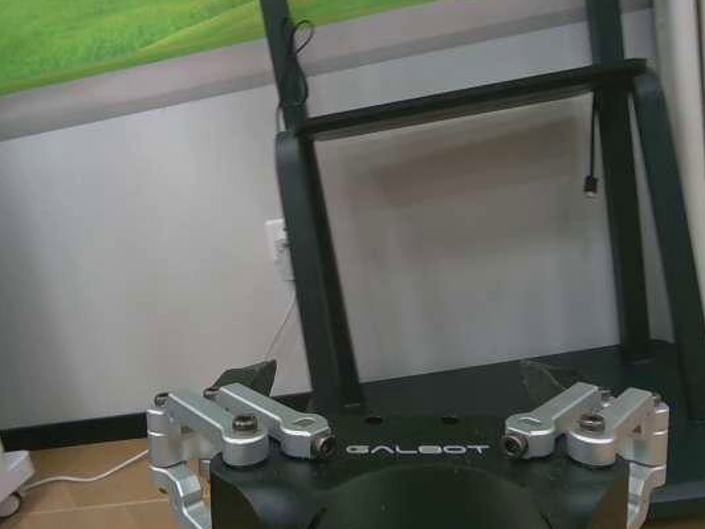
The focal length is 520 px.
### Camera distance of the point at <150, 98> (inches)? A rough figure will do. Digits only.
40

### Estimate the camera's range to the point at <52, 192>. In inches, please. A rough figure will do. Digits only.
43

### Figure out the depth difference between the point at <200, 281> and the closer point at <652, 524>
In inches, please. A rough figure will do. Digits only.
18

### Need depth of the point at <443, 239> from the camera. In inches, please. A rough figure will do. Digits only.
40

### What's the 3D distance the point at <286, 292> to the point at <652, 524> (inches)? A rough figure will do. Digits only.
28

### Let me know the depth of the point at <84, 416>. In inches, please. A rough figure will do. Digits only.
48

### What's the z-distance of the point at <286, 292> from the camera (inches)? A rough figure will do. Digits only.
42

